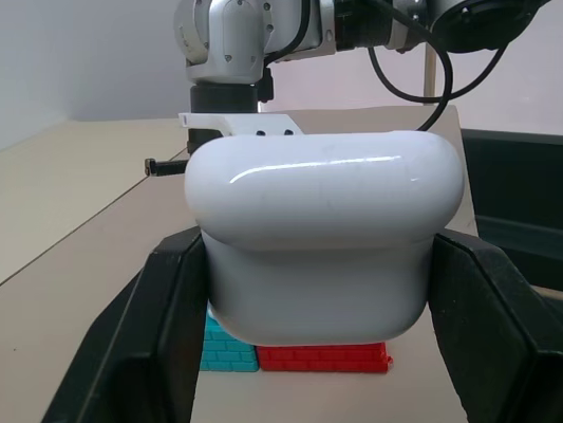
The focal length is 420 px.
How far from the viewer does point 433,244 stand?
90mm

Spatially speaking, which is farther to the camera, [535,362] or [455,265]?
[455,265]

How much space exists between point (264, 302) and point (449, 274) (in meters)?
0.038

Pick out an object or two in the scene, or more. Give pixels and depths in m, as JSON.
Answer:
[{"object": "case", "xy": [323, 237], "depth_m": 0.077}]

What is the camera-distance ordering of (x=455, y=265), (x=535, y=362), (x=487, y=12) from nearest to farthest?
(x=535, y=362) → (x=455, y=265) → (x=487, y=12)

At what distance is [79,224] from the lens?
1.444ft

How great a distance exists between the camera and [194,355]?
0.262 feet

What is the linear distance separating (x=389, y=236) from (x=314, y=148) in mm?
21

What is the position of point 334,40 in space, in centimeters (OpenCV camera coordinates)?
(3.8, -12.2, 29.9)

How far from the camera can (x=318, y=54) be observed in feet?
1.012

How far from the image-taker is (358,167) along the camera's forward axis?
0.075 metres

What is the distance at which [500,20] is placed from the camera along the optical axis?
0.273 metres

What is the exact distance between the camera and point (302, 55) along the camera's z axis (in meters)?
0.307

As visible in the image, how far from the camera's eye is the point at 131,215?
1.461 ft

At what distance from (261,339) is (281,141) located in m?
0.045

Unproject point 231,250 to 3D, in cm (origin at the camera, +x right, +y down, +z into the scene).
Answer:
(-1.0, 0.8, 8.6)

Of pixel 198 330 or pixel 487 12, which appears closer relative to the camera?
pixel 198 330
